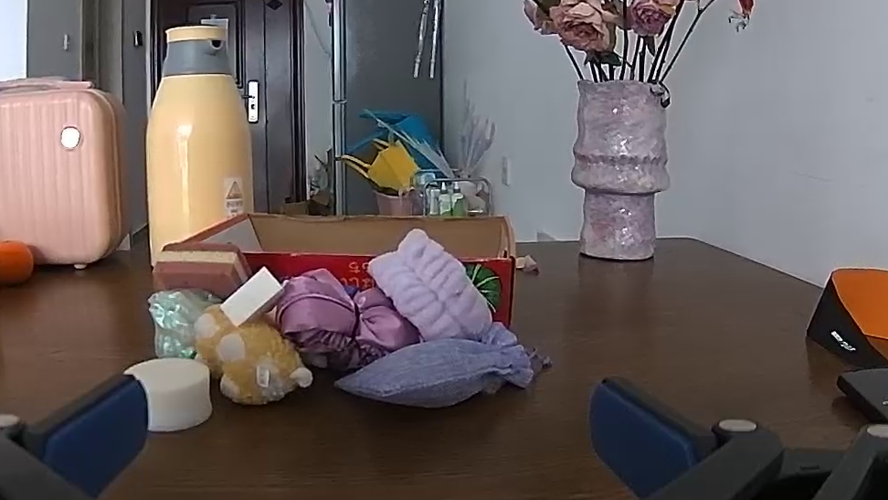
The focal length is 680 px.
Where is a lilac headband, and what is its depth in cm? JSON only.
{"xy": [428, 298], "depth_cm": 48.7}
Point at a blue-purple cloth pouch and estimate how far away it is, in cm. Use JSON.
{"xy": [428, 376], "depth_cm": 42.7}
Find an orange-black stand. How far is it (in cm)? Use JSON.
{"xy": [872, 305], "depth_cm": 51.3}
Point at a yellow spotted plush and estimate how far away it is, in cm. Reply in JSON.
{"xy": [252, 354], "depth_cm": 44.7}
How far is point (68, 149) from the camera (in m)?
0.819
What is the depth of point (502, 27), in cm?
227.7
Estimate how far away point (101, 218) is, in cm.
84.6
